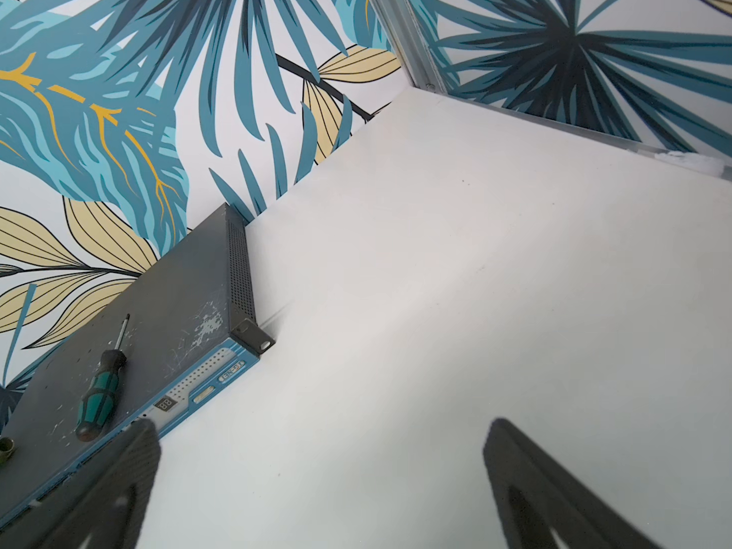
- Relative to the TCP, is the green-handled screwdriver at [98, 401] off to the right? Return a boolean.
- false
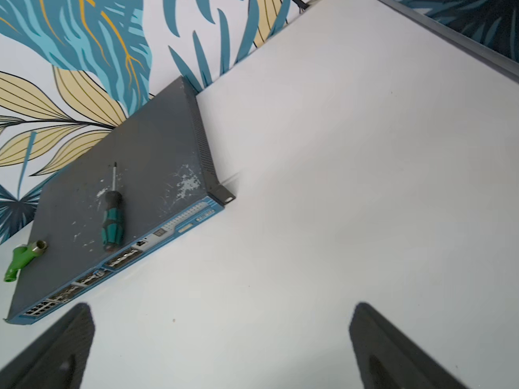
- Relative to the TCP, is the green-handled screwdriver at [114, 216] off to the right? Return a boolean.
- false
